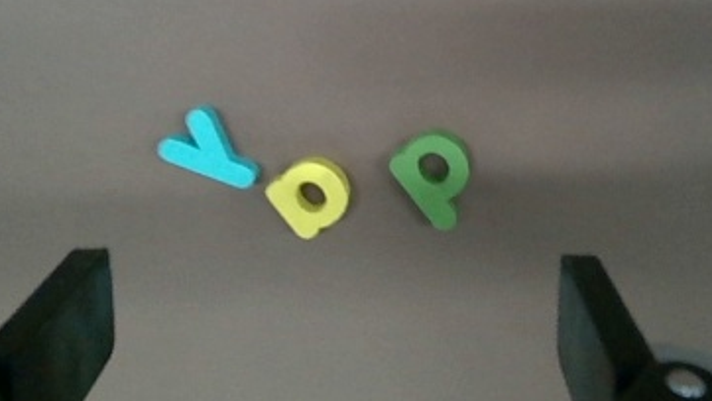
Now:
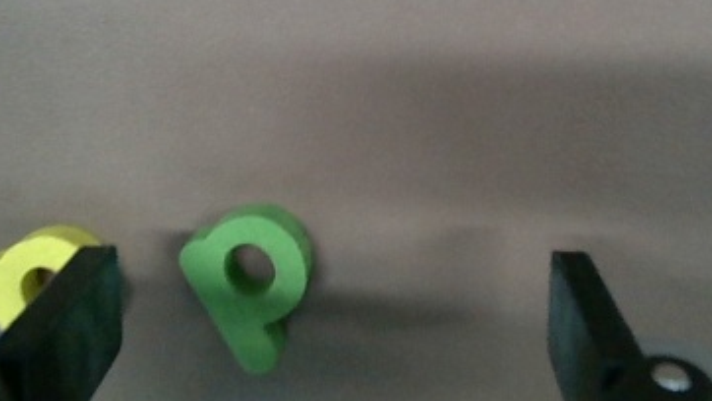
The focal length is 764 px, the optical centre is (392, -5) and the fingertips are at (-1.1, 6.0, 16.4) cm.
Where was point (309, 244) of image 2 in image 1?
[467, 149]
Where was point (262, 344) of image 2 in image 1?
[447, 212]
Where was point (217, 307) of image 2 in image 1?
[417, 193]
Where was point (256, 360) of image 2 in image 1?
[444, 222]
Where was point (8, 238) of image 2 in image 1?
[281, 168]
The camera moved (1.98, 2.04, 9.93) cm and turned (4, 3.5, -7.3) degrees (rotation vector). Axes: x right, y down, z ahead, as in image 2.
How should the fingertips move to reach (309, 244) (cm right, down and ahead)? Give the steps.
Match in image 1: (467, 149)
Lens distortion: small
Corrected for the turn = (467, 149) rotated by (-4, -3.5, 7.3) degrees = (397, 210)
Shift in x = 397 − 309 = 88 px
Pixels from centre = 397 − 392 = 5 px
Depth = (focal length × move right − pixels from centre × move ahead) / shift = (764 × 1.98 − 5 × 9.93) / 88 = (1512.72 − 49.65) / 88 = 1463.07 / 88 = 16.6 cm
Right of the camera = (x − centre x) × depth / focal length = (309 − 392) × 16.6 / 764 = -1.8 cm
Down from the camera = (y − centre y) × depth / focal length = (244 − (-5)) × 16.6 / 764 = 5.4 cm
Offset = (right, down, depth) − fingertips = (-1.8, 5.4, 16.6) − (-1.1, 6.0, 16.4) = (-0.7, -0.6, 0.2) cm
Between the fingers? yes
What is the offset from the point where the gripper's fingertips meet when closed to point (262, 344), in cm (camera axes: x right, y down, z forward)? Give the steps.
Match in image 1: (447, 212)
Lens distortion: small
Corrected for the turn = (447, 212) rotated by (-4, -3.5, 7.3) degrees = (369, 273)
Shift in x = 369 − 262 = 107 px
Pixels from centre = 369 − 392 = -23 px
Depth = (focal length × move right − pixels from centre × move ahead) / shift = (764 × 1.98 − (-23) × 9.93) / 107 = (1512.72 − (-228.39)) / 107 = 1741.11 / 107 = 16.3 cm
Right of the camera = (x − centre x) × depth / focal length = (262 − 392) × 16.3 / 764 = -2.8 cm
Down from the camera = (y − centre y) × depth / focal length = (344 − (-5)) × 16.3 / 764 = 7.4 cm
Offset = (right, down, depth) − fingertips = (-2.8, 7.4, 16.3) − (-1.1, 6.0, 16.4) = (-1.7, 1.4, -0.1) cm
Between the fingers? maybe
